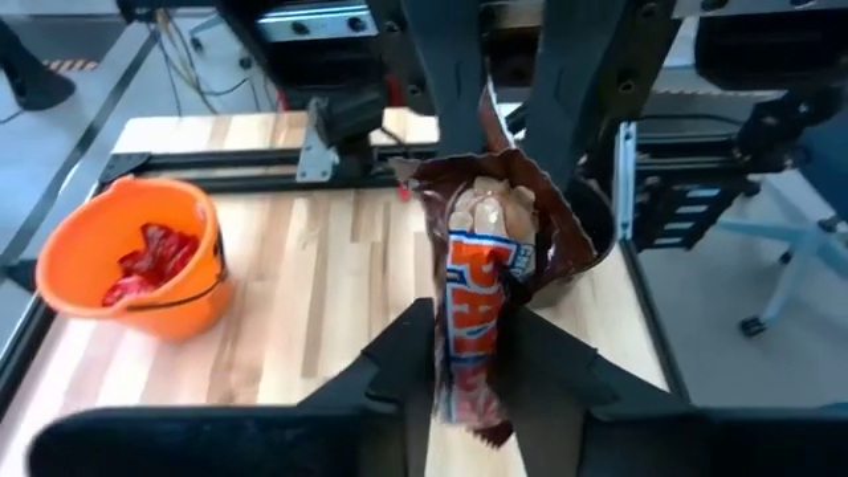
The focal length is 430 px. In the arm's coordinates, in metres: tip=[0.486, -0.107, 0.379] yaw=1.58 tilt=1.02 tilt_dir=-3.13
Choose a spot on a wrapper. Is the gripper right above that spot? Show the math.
Wrapper: pixel (510, 243)
Spot straight below the gripper: (467, 317)
Offset right in the image ≈ 0.007 m
Offset up in the image ≈ -0.001 m
Image right, in the arm's axes = (cos(yaw), sin(yaw)) = (cos(1.58), sin(1.58)) = (-0.009, 1.000)
Image up, in the arm's axes = (-sin(yaw), cos(yaw)) = (-1.000, -0.009)
Move = offset right × image right + offset up × image up = 0.007 × (-0.009, 1.000) + (-0.001) × (-1.000, -0.009) = (0.001, 0.007) m
Target = tip + move = (0.486, -0.107) + (0.001, 0.007) = (0.487, -0.100) m
Distance to move = √(0.001² + 0.007²) = 0.007 m
Lined up (within 0.02 m)? 0.007 < 0.02, so yes
